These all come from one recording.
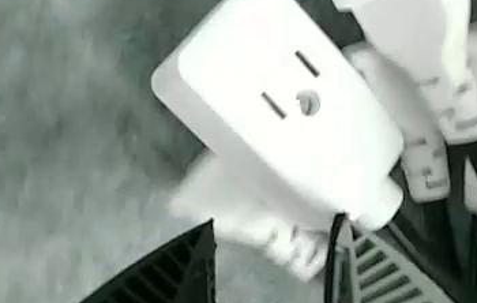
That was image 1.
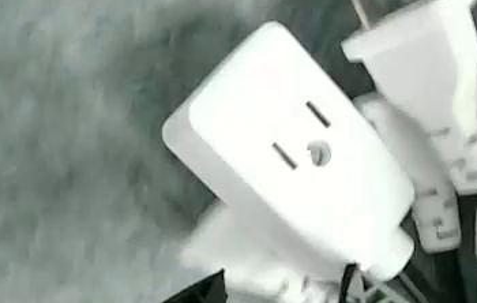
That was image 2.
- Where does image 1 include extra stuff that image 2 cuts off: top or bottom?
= bottom
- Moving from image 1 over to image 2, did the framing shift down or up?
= up
